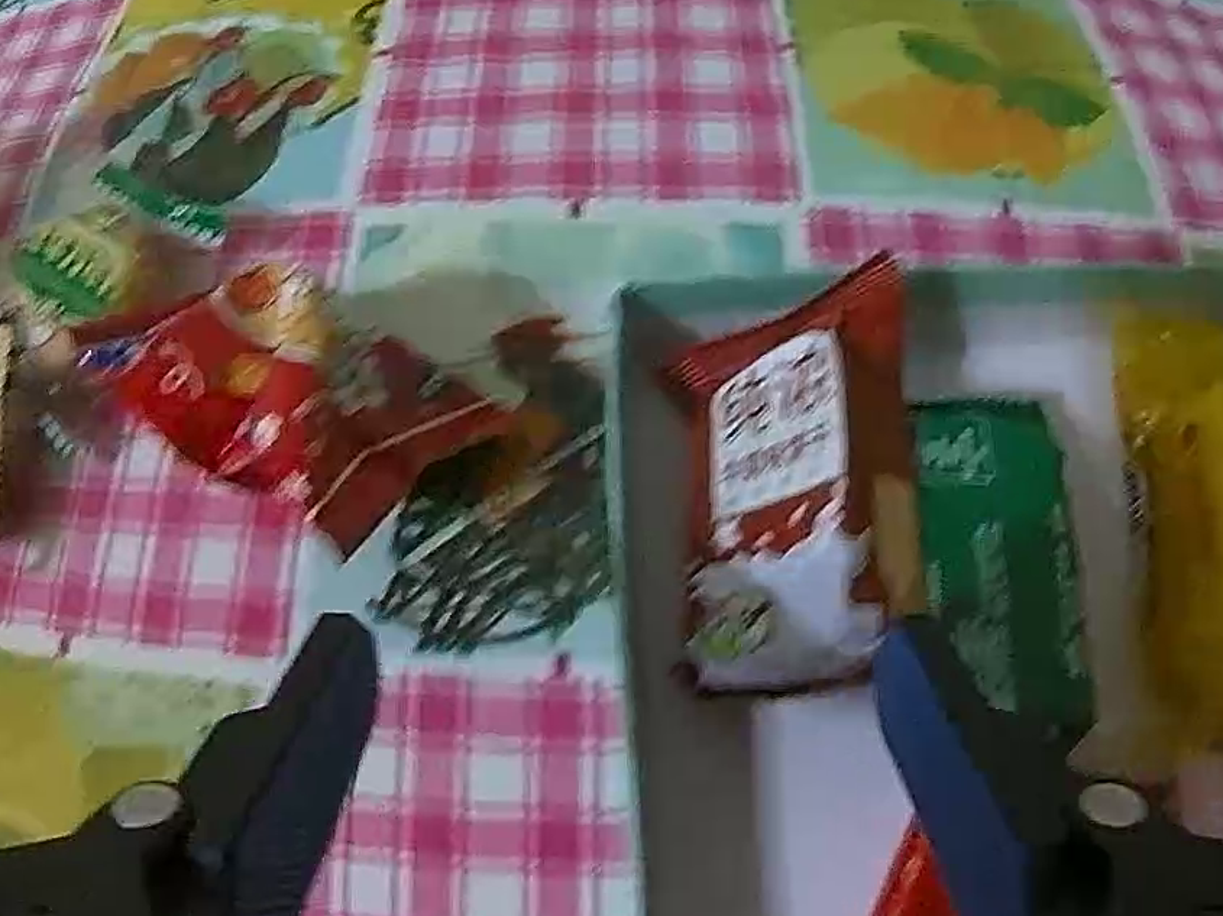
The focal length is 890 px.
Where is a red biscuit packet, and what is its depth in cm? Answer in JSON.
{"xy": [806, 552], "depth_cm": 15.0}
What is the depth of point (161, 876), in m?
0.066
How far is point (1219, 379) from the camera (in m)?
0.166
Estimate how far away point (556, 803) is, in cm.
16.8
